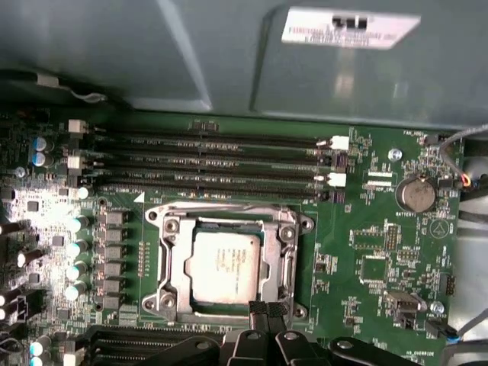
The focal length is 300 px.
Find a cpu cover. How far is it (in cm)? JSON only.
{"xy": [288, 252], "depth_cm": 18.2}
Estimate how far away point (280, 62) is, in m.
0.099
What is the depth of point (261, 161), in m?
0.183
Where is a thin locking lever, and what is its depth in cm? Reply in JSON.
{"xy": [221, 207], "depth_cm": 18.4}
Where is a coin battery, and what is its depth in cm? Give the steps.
Location: (418, 194)
Edge pixels: (395, 194), (436, 194)
Size in the image = 436 − 395 = 41 px
Actual size ≈ 2.4 cm
Distance = focal length × actual size / size in the image = 300 × 2.4 / 41 = 17.6 cm
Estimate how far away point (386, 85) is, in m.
0.115
